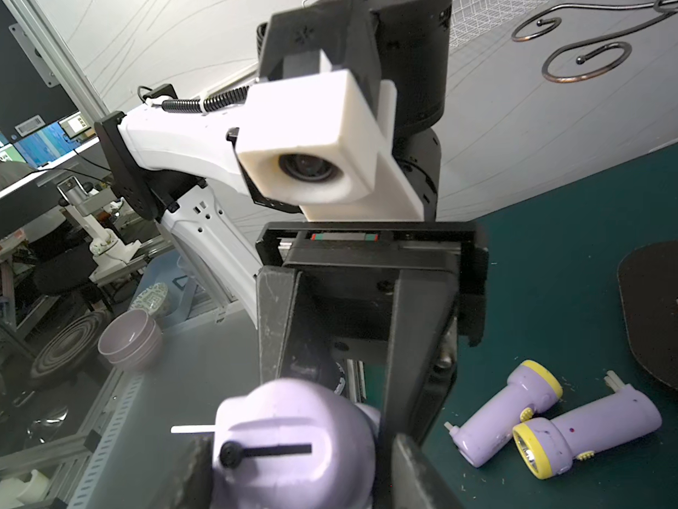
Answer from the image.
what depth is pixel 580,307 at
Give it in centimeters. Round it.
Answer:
53
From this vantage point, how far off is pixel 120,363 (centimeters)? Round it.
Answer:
72
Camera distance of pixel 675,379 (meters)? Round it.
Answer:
0.41
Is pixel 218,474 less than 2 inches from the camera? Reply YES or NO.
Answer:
NO.
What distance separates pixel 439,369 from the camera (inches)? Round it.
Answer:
6
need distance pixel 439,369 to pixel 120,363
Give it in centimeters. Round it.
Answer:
77
